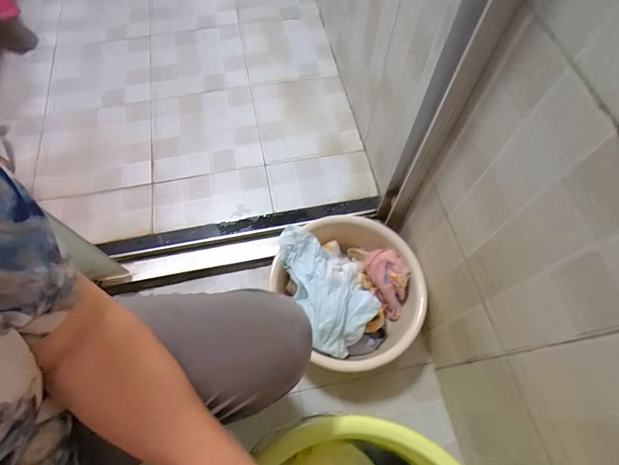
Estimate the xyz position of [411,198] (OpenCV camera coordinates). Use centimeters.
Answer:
(20.9, -6.9, 70.9)

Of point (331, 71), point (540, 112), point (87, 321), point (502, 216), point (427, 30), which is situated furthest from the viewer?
point (331, 71)

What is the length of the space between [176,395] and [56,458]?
0.355ft

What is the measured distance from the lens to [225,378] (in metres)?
0.330

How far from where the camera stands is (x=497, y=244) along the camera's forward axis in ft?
1.569

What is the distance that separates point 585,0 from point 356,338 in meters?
0.588

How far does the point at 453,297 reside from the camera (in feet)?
2.065

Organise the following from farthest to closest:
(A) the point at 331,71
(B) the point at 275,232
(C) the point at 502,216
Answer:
(A) the point at 331,71 → (B) the point at 275,232 → (C) the point at 502,216

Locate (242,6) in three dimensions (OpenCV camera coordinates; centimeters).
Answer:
(-22.5, -76.4, 117.3)

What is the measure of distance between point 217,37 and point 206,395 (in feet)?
3.808

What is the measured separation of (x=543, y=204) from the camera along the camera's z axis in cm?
38.1

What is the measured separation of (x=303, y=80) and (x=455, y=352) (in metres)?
0.833

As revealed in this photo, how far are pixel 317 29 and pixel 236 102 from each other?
366 mm

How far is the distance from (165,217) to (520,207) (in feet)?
2.518

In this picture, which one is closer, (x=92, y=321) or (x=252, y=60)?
(x=92, y=321)

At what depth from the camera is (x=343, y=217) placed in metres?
0.774

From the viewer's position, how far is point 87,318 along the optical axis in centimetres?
29.3

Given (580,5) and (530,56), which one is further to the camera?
(530,56)

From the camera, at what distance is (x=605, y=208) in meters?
0.314

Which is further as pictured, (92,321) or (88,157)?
(88,157)

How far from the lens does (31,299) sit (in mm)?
230

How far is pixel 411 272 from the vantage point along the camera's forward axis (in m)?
0.742

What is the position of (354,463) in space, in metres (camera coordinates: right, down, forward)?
(0.066, 0.342, 0.515)
